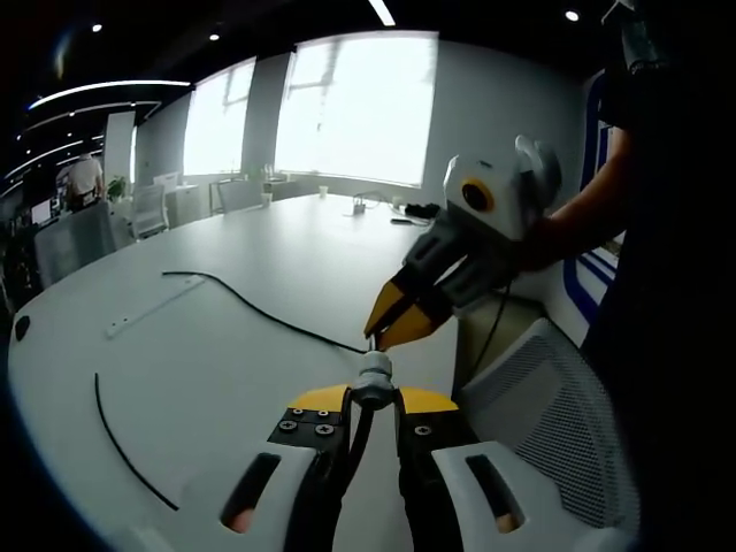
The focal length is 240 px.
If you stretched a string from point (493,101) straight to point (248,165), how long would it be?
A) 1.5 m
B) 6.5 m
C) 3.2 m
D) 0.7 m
C
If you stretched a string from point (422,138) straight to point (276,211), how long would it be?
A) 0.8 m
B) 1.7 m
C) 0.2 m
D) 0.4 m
B
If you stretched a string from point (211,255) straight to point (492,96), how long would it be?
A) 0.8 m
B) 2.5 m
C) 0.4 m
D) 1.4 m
B
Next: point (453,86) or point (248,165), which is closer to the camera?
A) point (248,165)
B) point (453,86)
B
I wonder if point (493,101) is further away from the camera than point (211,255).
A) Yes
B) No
A
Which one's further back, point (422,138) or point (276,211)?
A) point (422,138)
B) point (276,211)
A
